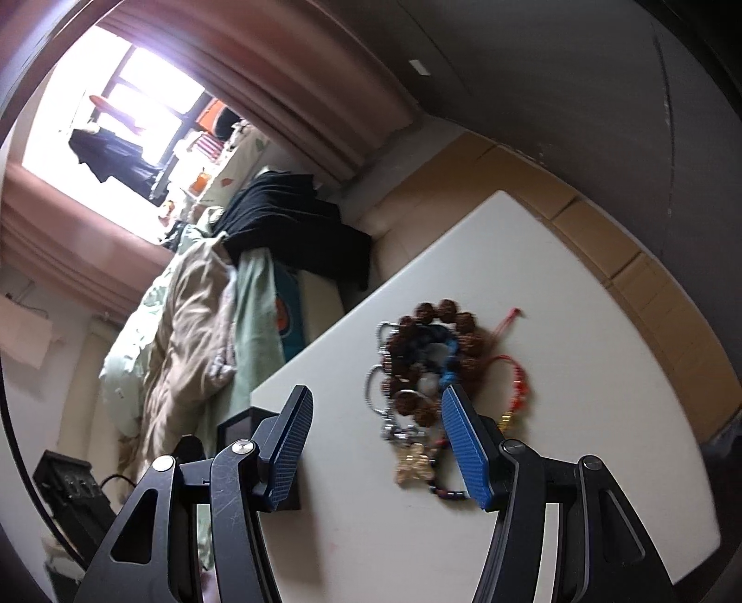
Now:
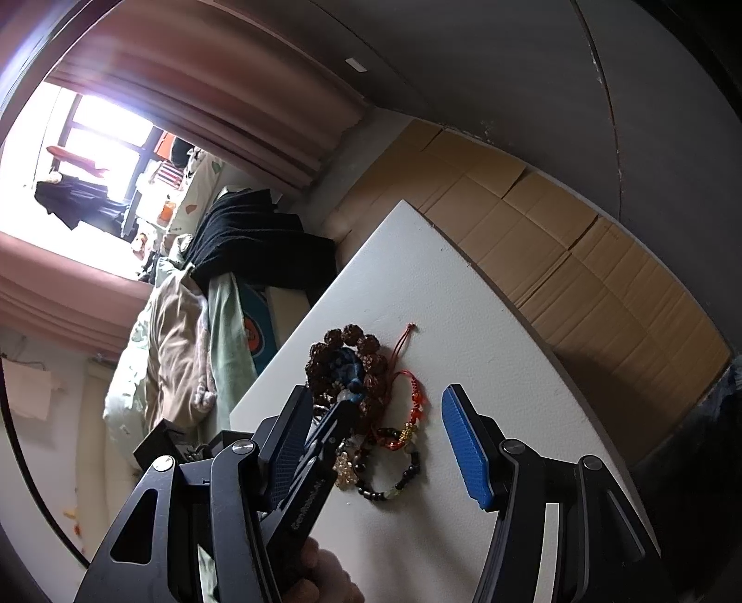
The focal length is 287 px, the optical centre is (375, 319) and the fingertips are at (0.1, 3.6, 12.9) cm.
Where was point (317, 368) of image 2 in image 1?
[401, 344]
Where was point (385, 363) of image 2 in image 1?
[481, 347]
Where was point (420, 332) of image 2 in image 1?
[525, 318]
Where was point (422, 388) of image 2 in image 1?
[525, 375]
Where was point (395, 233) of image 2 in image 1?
[490, 222]
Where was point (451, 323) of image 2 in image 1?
[559, 312]
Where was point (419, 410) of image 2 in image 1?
[521, 398]
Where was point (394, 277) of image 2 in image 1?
[493, 263]
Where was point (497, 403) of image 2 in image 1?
[598, 394]
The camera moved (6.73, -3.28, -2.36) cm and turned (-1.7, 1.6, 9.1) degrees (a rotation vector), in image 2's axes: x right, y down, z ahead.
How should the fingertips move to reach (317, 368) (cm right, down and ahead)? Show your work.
Same point in image 1: (401, 344)
Lens distortion: small
With the camera's turn undone = (401, 344) rotated by (1.7, -1.6, -9.1) degrees = (396, 332)
Shift in x = 396 − 317 = 79 px
Pixels from centre = 396 − 375 = 21 px
Depth = (focal length × move right − pixels from centre × move ahead) ÷ shift = (287 × 6.73 − 21 × (-2.36)) ÷ 79 = (1931.51 − (-49.56)) ÷ 79 = 1981.07 ÷ 79 = 25.1 cm
Right of the camera ≈ -5.2 cm
Down from the camera ≈ 4.4 cm
From the fingertips = (right, down, depth) − fingertips = (-5.2, 4.4, 25.1) − (0.1, 3.6, 12.9) = (-5.3, 0.8, 12.2) cm
Is that point where the fingertips would close? no
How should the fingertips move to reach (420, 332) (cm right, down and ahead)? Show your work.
Same point in image 1: (525, 318)
Lens distortion: too large to triangulate
Depth ≈ 21.5 cm
Right of the camera = (x − centre x) × depth ÷ focal length = (420 − 375) × 21.5 ÷ 287 = 3.4 cm
Down from the camera = (y − centre y) × depth ÷ focal length = (332 − 319) × 21.5 ÷ 287 = 1.0 cm
From the fingertips = (right, down, depth) − fingertips = (3.4, 1.0, 21.5) − (0.1, 3.6, 12.9) = (3.3, -2.6, 8.6) cm
Is that point where the fingertips would close? no
